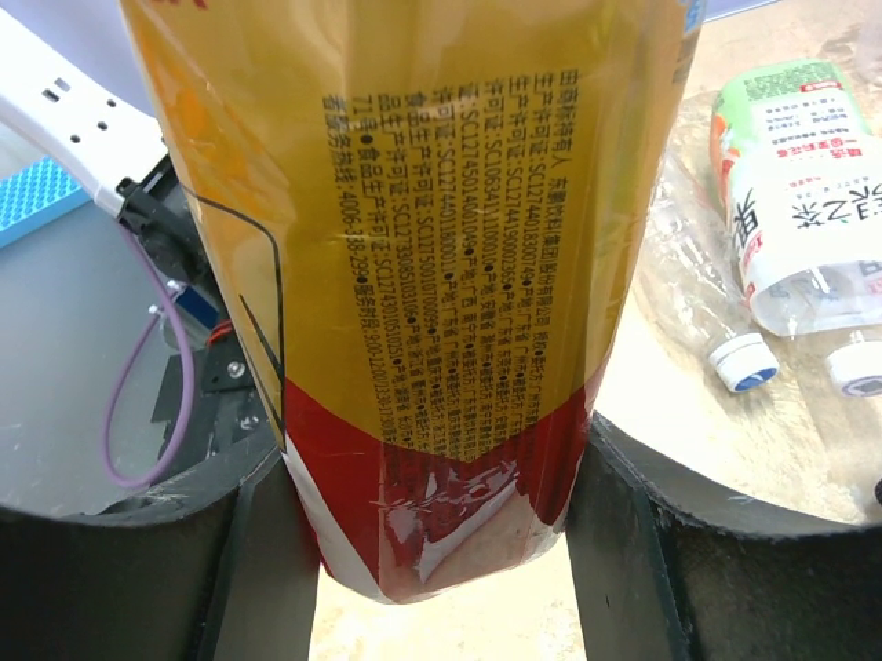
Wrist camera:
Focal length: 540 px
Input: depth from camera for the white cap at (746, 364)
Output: 30.1 cm
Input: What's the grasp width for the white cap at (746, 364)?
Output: 3.0 cm
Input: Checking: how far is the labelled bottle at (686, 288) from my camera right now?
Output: 37.1 cm
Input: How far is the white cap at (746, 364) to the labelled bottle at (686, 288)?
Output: 8.5 cm
